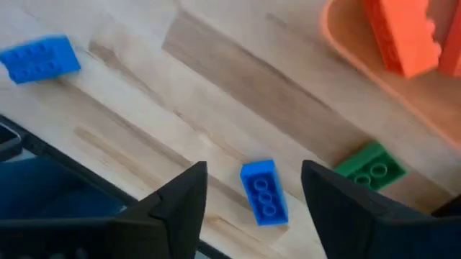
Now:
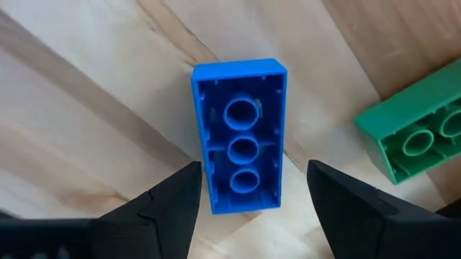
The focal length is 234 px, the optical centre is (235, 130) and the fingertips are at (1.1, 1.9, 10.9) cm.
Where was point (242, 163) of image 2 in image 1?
[265, 201]
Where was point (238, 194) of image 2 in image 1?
[267, 216]
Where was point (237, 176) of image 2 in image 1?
[265, 208]
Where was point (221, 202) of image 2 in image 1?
[261, 219]
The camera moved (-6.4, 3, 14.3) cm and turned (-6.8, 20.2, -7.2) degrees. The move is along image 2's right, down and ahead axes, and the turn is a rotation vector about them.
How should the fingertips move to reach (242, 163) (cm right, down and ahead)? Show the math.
Match in image 1: (265, 201)
Lens distortion: small
Without the rotation = (265, 201) rotated by (6.8, -20.2, 7.2) degrees = (174, 171)
Disparity in x = 174 - 242 = -68 px
Pixels from centre = 174 - 235 = -61 px
Depth = (focal length × move right - pixels from centre × move ahead) / disparity = (234 × (-6.4) - (-61) × 14.3) / (-68) = (-1497.6 - (-872.3)) / (-68) = -625.3 / (-68) = 9.2 cm
Right of the camera = (x - centre x) × depth / focal length = (242 - 235) × 9.2 / 234 = 0.3 cm
Down from the camera = (y - centre y) × depth / focal length = (163 - 130) × 9.2 / 234 = 1.3 cm
From the fingertips = (right, down, depth) - fingertips = (0.3, 1.3, 9.2) - (1.1, 1.9, 10.9) = (-0.8, -0.6, -1.7) cm
Between the fingers? maybe
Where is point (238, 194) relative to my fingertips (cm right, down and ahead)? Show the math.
Match in image 1: (267, 216)
Lens distortion: small
Without the rotation = (267, 216) rotated by (6.8, -20.2, 7.2) degrees = (175, 185)
Disparity in x = 175 - 238 = -63 px
Pixels from centre = 175 - 235 = -60 px
Depth = (focal length × move right - pixels from centre × move ahead) / disparity = (234 × (-6.4) - (-60) × 14.3) / (-63) = (-1497.6 - (-858)) / (-63) = -639.6 / (-63) = 10.2 cm
Right of the camera = (x - centre x) × depth / focal length = (238 - 235) × 10.2 / 234 = 0.1 cm
Down from the camera = (y - centre y) × depth / focal length = (194 - 130) × 10.2 / 234 = 2.8 cm
From the fingertips = (right, down, depth) - fingertips = (0.1, 2.8, 10.2) - (1.1, 1.9, 10.9) = (-1.0, 0.9, -0.7) cm
Between the fingers? yes
